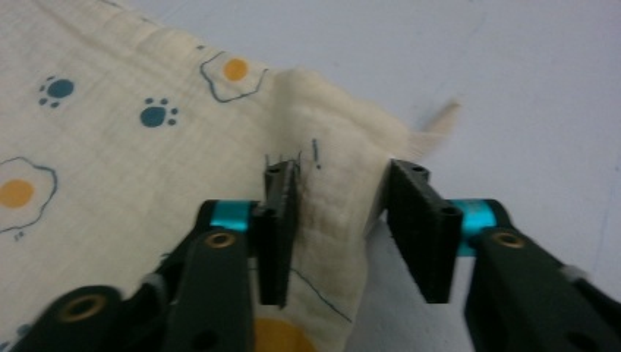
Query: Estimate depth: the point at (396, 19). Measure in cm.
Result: Its depth is about 16cm.
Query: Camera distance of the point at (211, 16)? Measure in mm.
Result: Depth: 156mm.
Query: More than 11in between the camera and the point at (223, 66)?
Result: nope
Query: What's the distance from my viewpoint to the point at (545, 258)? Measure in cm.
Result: Close to 6cm.
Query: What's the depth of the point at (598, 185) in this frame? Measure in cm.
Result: Looks like 12cm.
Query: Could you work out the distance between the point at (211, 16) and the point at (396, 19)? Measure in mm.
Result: 91mm
